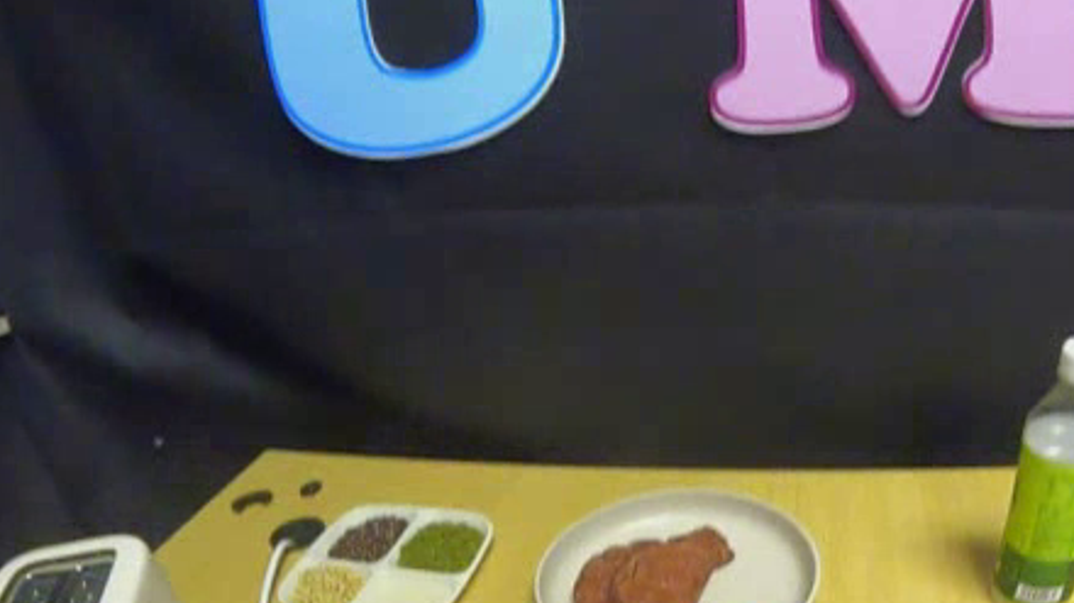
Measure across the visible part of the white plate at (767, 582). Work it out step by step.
Actual size ~ 19.7 cm
Opposite edges: (535, 584), (816, 584)
Size in pixels = 816 - 535 = 281 px
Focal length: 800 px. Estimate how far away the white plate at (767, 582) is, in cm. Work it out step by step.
Distance = focal length * actual size / size in pixels = 800 * 19.7 / 281 = 56.1 cm
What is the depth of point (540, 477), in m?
0.726
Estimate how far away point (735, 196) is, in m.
0.631
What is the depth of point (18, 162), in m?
0.730
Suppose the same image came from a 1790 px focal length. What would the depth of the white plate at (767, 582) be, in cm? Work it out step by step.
Distance = focal length * actual size / size in pixels = 1790 * 19.7 / 281 = 125.5 cm
